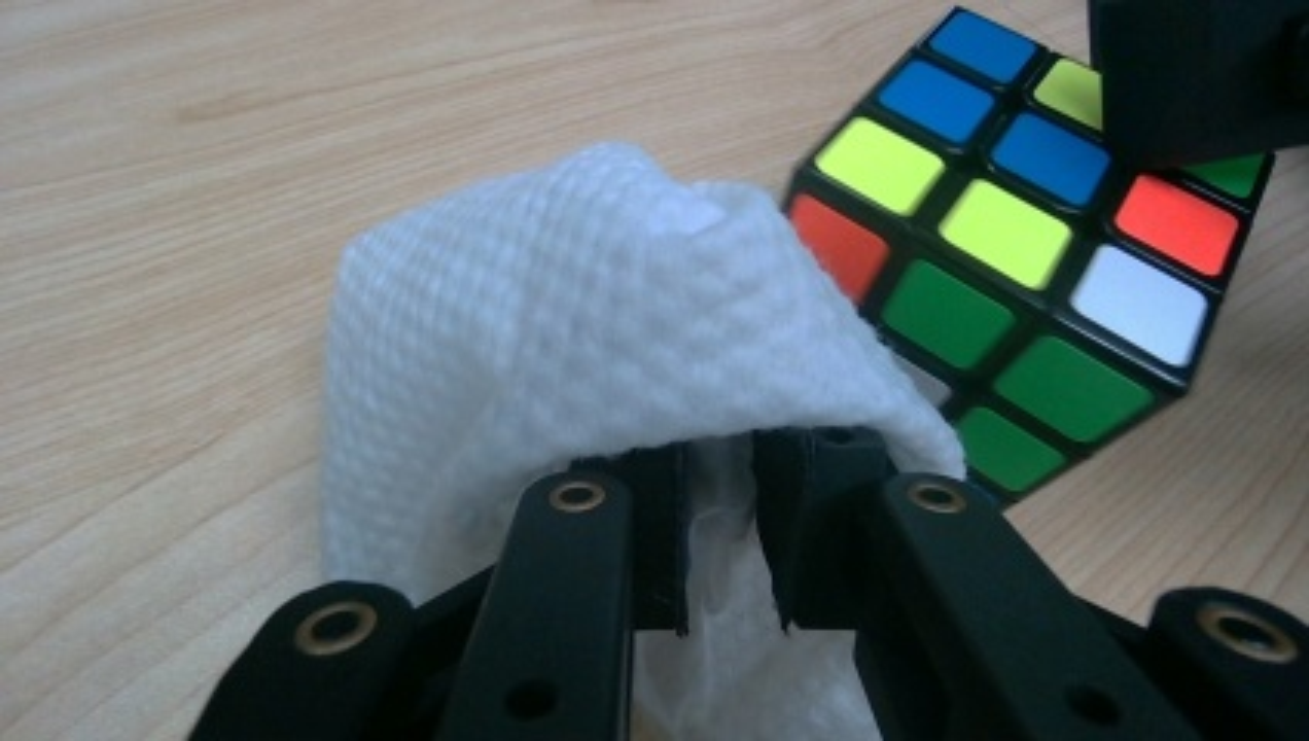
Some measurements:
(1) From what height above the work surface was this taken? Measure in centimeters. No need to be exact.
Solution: ~12 cm
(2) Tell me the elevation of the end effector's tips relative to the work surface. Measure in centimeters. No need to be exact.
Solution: ~2 cm
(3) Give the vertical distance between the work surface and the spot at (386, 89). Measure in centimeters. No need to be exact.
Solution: ~0 cm
